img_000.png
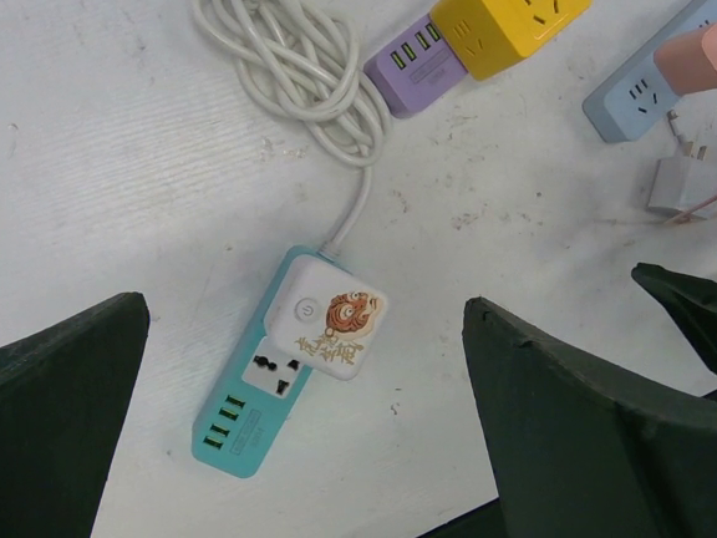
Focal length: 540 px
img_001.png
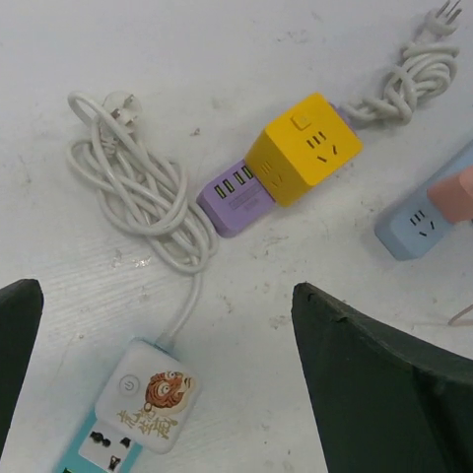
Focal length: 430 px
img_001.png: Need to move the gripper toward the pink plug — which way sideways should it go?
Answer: right
